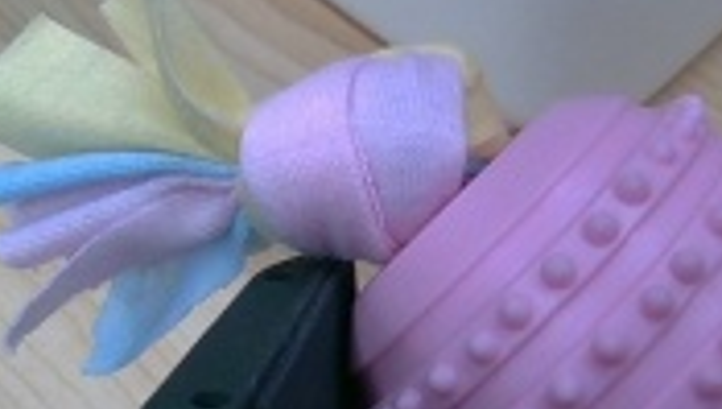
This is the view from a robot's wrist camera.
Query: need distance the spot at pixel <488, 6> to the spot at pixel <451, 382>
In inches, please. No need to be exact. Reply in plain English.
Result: The distance from the spot at pixel <488, 6> to the spot at pixel <451, 382> is 6 inches.
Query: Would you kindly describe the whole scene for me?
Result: A pink, bumpy, rubbery object fills the right side, with a pink and lilac fabric knot at its end and yellow, blue and lilac strips fanning out to the left. A dark, angular part, likely a gripper finger, sits at the bottom edge. Behind them are a light wood-grain surface and a pale grey or white area at the top.
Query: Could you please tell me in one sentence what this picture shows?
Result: It is a close-up of a pink rubbery object with raised bumps and a knotted bundle of pastel fabric strips at its end, with a dark gripper part at the bottom edge.
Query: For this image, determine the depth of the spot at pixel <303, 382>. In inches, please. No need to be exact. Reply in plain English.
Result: From where the picture was taken, the spot at pixel <303, 382> is about 3 inches away.
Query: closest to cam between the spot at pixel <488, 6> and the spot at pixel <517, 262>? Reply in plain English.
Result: Weighing the spot at pixel <488, 6> against the spot at pixel <517, 262> for camera distance, the nearer is the spot at pixel <517, 262>.
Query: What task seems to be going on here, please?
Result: Apparently grasping or handling a toy
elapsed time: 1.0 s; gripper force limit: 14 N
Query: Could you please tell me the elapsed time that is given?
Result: 1.0 s
